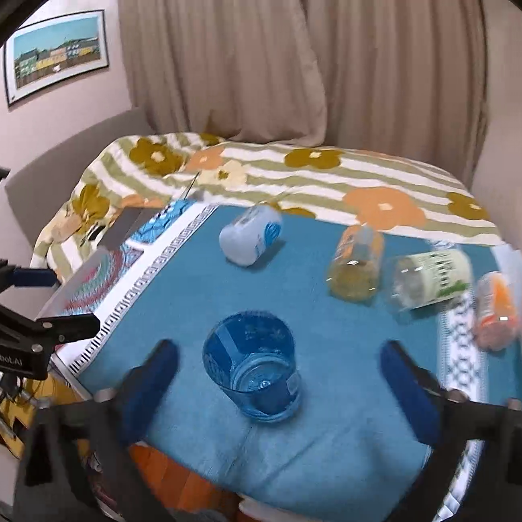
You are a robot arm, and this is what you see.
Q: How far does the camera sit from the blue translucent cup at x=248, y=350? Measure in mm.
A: ~196 mm
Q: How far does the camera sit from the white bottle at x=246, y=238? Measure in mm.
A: ~304 mm
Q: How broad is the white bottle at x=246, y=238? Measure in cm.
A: ~5.6 cm
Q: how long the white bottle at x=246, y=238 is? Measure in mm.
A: ~93 mm
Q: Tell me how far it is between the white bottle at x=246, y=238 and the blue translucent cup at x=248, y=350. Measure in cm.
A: ~15.3 cm
